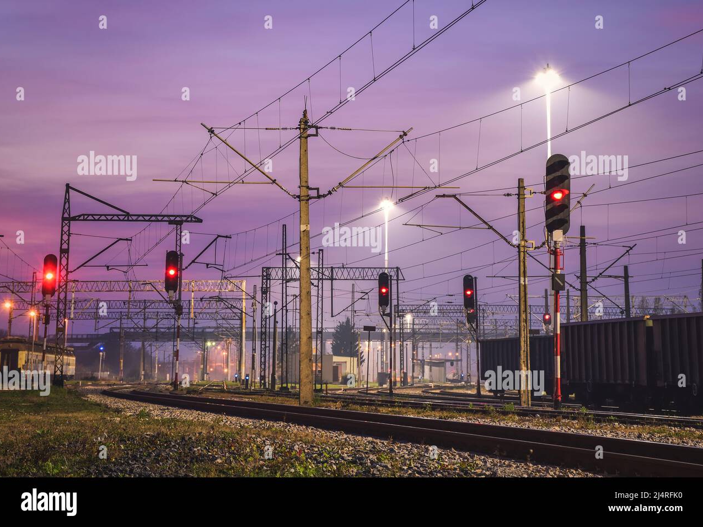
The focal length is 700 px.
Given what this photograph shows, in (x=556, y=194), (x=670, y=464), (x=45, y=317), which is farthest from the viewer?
(x=45, y=317)

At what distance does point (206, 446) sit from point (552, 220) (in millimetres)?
12888

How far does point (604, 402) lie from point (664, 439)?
14.3m

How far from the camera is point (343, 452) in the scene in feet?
42.1

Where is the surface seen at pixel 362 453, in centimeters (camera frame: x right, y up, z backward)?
(20, -350, -1286)

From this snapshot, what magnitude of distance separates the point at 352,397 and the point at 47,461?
2278 cm

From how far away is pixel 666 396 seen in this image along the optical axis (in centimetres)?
2529

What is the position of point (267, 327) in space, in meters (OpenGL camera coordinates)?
(-6.34, -4.81, -52.78)

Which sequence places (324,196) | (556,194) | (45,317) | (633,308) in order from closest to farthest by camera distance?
(556,194) → (324,196) → (45,317) → (633,308)

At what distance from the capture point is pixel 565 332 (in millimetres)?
30903

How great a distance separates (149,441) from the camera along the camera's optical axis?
14.1m

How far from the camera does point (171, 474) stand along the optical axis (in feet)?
33.0

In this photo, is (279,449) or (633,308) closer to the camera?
(279,449)

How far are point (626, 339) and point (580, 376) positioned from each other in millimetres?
3485

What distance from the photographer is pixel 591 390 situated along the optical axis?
29.0 m

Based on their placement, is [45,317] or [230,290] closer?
[45,317]

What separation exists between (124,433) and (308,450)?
17.4 feet

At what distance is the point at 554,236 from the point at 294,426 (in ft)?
31.9

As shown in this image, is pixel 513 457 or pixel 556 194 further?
pixel 556 194

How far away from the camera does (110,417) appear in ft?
73.5

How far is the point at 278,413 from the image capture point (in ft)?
70.7

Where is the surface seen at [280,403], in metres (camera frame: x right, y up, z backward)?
(-2.95, -5.86, -29.14)

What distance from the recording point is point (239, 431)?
16.0 meters
